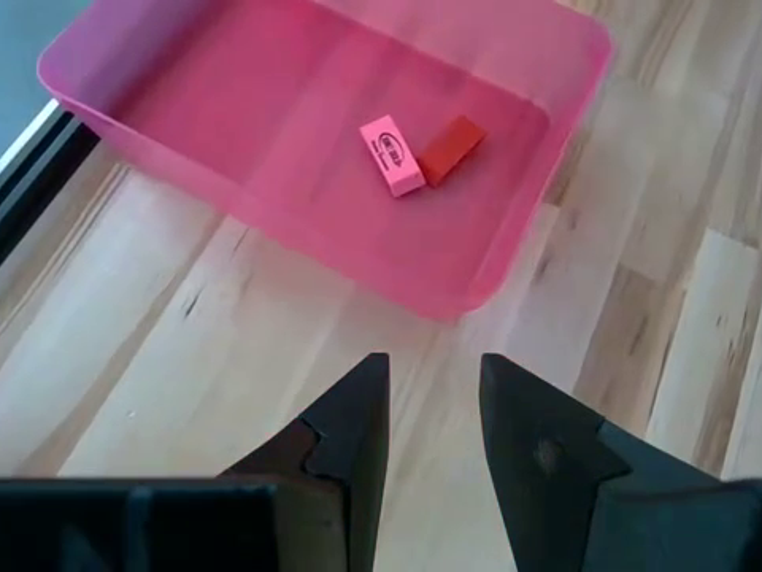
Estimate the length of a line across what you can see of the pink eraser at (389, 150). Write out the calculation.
True size: about 5.0 cm
Edges: (374, 120), (410, 189)
Apparent size = sqrt((410 - 374)^2 + (189 - 120)^2) = 78 px
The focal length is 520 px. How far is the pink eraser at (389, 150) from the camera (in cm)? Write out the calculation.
Distance from the camera = focal length * true size / apparent size = 520 * 5.0 / 78 = 33.3 cm
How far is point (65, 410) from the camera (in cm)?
26.6
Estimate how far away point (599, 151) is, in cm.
33.6
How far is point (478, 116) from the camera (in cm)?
34.0
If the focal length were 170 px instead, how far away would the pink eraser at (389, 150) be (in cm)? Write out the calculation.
Distance from the camera = focal length * true size / apparent size = 170 * 5.0 / 78 = 10.9 cm
